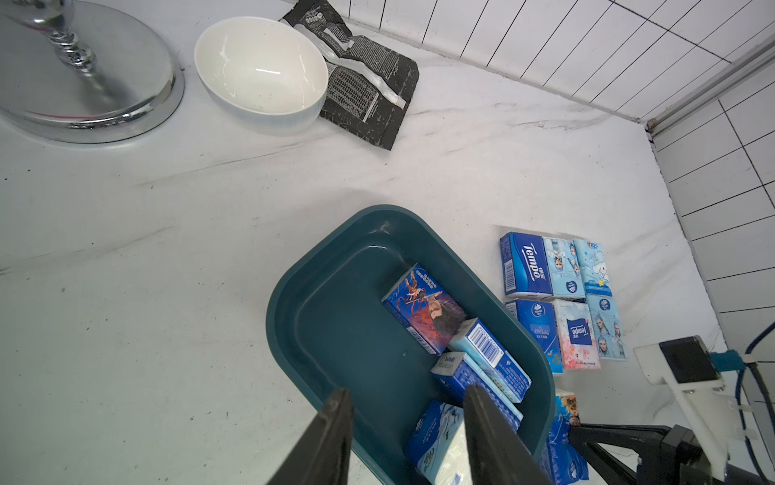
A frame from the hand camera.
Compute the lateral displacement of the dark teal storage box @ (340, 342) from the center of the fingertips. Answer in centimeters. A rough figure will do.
left 6 cm
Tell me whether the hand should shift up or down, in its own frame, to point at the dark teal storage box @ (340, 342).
down
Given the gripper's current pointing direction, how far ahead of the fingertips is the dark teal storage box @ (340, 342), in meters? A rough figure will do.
0.13 m
